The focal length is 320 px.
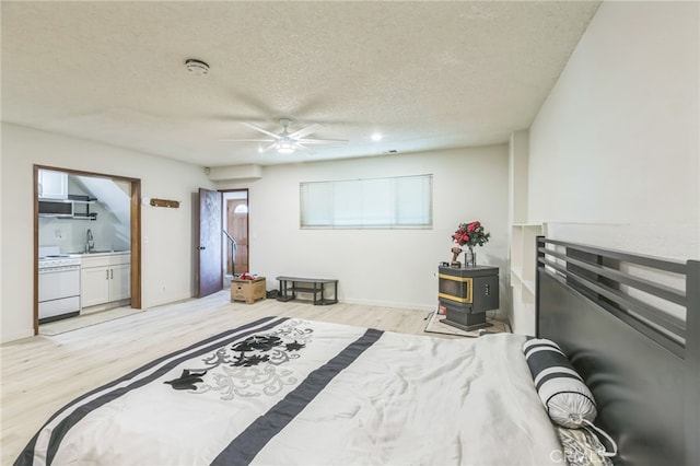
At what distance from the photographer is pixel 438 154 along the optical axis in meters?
5.24

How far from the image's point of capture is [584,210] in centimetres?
191

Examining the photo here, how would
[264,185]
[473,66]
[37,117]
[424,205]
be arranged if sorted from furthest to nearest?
1. [264,185]
2. [424,205]
3. [37,117]
4. [473,66]

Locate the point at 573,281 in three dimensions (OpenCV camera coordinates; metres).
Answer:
(1.20, 0.26, 1.74)

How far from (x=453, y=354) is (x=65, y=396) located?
3.02 m

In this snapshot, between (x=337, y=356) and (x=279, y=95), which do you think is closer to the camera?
(x=337, y=356)

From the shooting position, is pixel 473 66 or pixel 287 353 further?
pixel 473 66

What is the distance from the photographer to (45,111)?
11.2 feet

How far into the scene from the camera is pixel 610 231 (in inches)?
59.4

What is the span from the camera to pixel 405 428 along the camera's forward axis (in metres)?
1.25

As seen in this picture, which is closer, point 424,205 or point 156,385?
point 156,385

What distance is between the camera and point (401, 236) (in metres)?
5.49

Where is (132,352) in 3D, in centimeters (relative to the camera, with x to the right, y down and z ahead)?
(-233, 128, 348)

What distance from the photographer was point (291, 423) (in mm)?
1291

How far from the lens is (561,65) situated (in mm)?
2365

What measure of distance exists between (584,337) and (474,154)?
400 centimetres

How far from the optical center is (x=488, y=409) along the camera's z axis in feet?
4.15

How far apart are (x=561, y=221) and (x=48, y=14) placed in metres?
3.51

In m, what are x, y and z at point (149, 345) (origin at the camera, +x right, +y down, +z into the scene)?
(-2.30, 1.28, 3.71)

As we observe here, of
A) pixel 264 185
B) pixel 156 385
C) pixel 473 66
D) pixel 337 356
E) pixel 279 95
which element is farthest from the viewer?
pixel 264 185

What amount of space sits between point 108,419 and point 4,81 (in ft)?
10.2

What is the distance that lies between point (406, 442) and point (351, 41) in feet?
7.21

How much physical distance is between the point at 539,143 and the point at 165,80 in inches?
138
